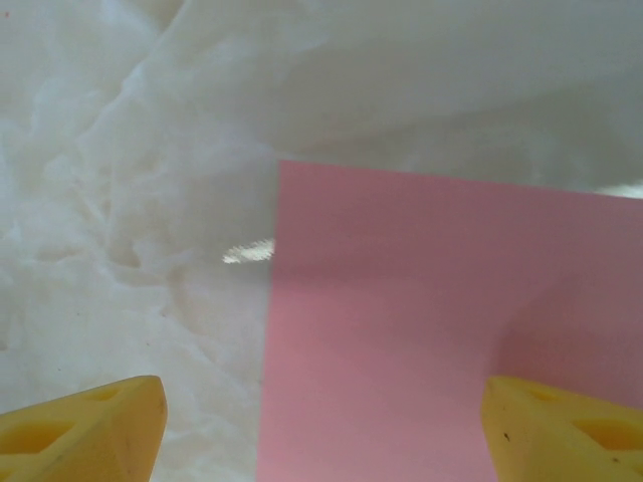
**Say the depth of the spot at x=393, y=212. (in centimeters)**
10.2 centimeters

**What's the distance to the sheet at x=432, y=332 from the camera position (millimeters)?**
104 millimeters

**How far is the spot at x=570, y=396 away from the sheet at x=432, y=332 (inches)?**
1.3 inches

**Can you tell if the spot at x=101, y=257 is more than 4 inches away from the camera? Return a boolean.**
True

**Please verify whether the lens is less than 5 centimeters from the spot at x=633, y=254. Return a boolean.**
False

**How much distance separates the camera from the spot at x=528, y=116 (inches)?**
3.5 inches

